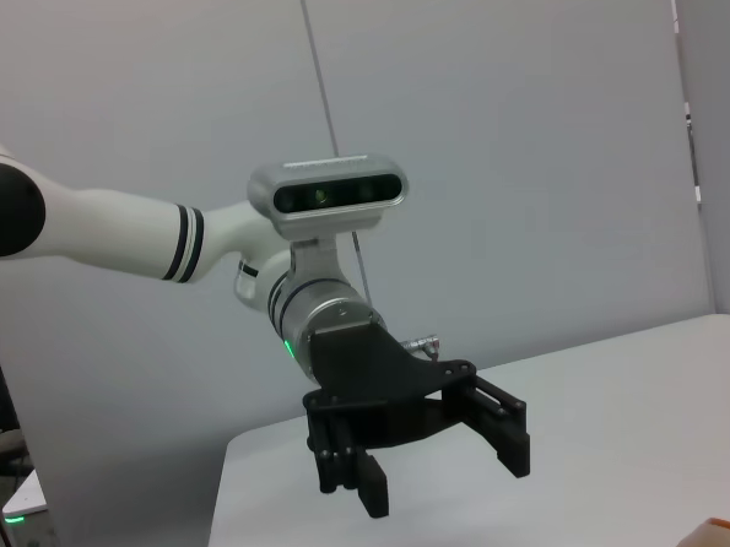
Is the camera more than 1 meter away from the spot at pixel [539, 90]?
No
